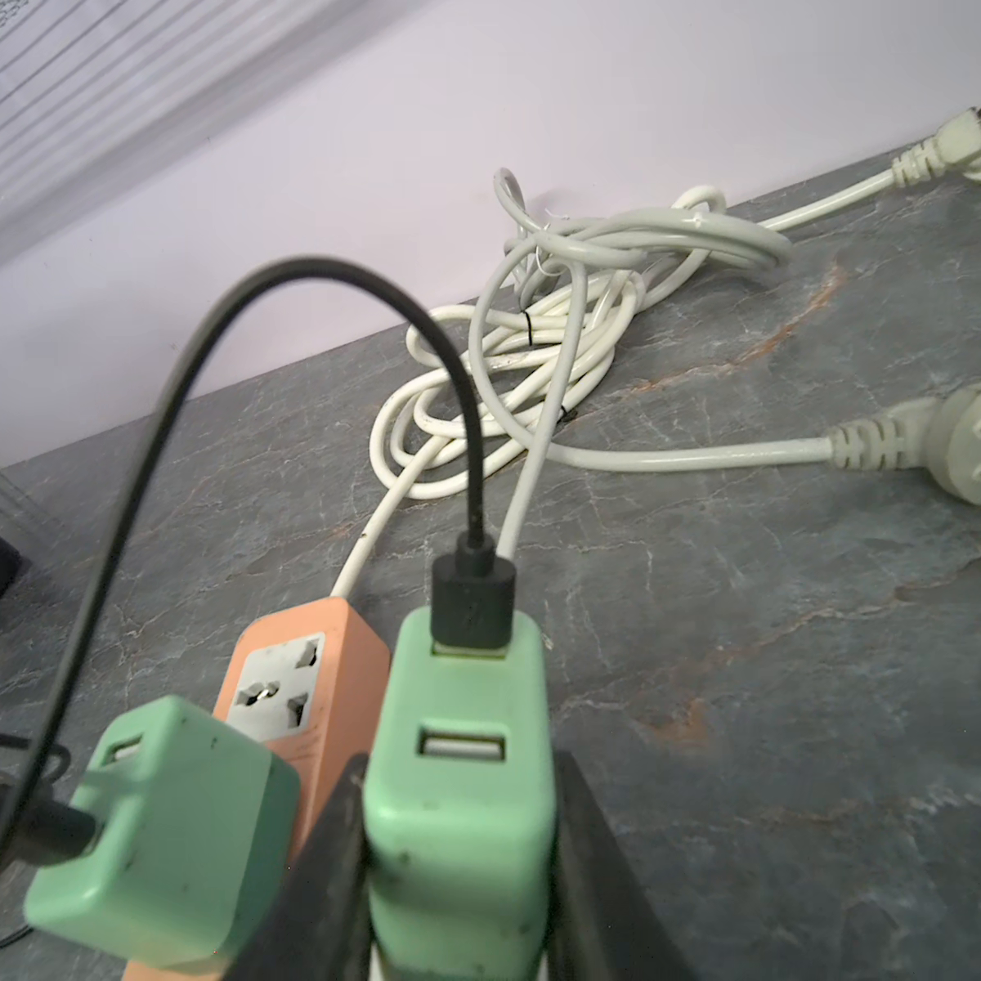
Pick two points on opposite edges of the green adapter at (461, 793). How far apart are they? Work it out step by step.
True size ≈ 2.5 cm
Edges: (363, 790), (554, 797)
Size in the image = √((554 − 363)² + (797 − 790)²) = 191 px
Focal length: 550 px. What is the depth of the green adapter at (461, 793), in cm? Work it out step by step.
Distance = focal length × true size / size in the image = 550 × 2.5 / 191 = 7.2 cm
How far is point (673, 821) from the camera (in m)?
0.138
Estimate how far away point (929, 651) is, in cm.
14.1
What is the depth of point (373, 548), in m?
0.261
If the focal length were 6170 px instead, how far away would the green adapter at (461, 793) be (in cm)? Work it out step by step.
Distance = focal length × true size / size in the image = 6170 × 2.5 / 191 = 80.8 cm
